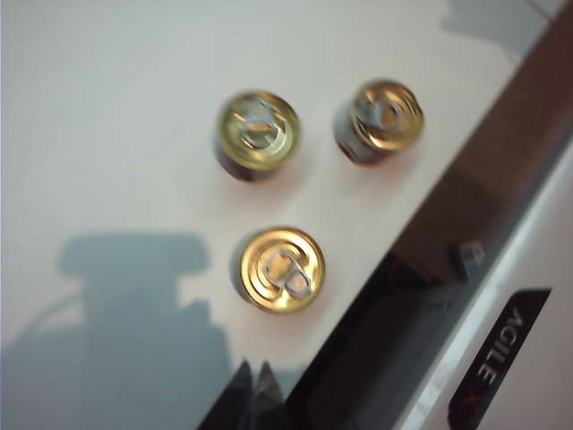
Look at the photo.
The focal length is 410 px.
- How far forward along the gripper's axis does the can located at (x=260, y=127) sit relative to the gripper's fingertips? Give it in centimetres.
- 18.9 cm.
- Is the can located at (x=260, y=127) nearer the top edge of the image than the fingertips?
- Yes.
